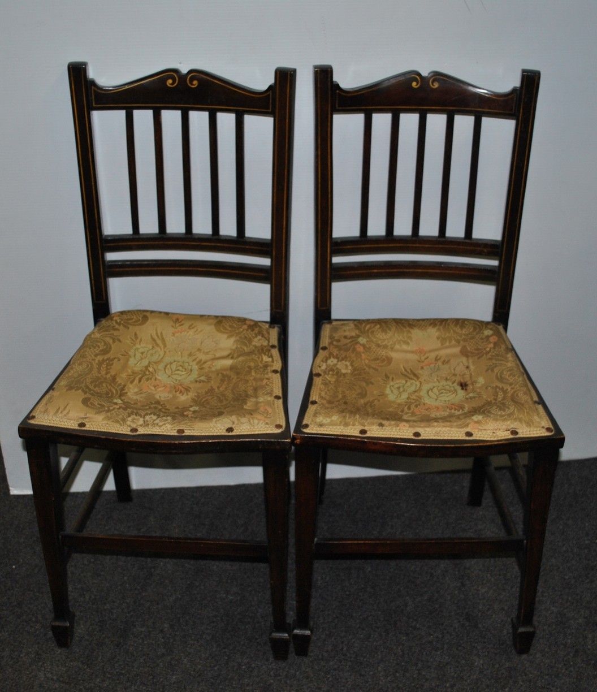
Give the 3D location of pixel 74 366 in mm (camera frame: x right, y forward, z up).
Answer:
(-415, 1407, -37)

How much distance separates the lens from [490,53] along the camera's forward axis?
4.83ft

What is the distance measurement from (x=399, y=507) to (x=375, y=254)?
0.64 m

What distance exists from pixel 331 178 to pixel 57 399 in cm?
65

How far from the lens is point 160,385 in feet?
4.63

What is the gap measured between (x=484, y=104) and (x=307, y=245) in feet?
1.50

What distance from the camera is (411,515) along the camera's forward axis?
1.80 m

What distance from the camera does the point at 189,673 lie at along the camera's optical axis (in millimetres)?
1429

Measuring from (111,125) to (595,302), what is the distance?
1.15 metres

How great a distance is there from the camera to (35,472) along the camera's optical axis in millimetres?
1315

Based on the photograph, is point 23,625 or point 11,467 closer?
point 23,625

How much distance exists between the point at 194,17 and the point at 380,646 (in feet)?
4.12

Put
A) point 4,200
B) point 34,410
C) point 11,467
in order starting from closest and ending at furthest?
point 34,410, point 4,200, point 11,467

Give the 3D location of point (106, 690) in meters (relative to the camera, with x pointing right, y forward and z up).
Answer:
(-0.35, 1.40, -0.63)

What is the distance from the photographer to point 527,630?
1447 mm

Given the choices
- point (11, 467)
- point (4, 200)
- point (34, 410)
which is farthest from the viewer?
point (11, 467)

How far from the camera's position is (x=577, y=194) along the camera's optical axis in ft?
5.34

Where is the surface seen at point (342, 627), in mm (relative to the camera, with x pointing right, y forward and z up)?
(89, 1523, -567)

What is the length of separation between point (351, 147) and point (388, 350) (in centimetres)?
42

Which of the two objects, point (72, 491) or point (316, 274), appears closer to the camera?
point (316, 274)

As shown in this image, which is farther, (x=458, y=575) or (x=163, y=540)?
(x=458, y=575)

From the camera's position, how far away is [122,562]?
65.6 inches

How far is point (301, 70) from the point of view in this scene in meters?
1.47
